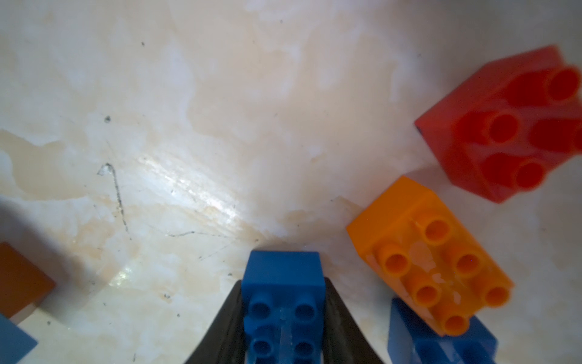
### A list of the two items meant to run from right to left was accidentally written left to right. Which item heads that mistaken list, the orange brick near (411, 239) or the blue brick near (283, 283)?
the blue brick

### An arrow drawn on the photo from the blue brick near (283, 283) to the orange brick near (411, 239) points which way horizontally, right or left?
right

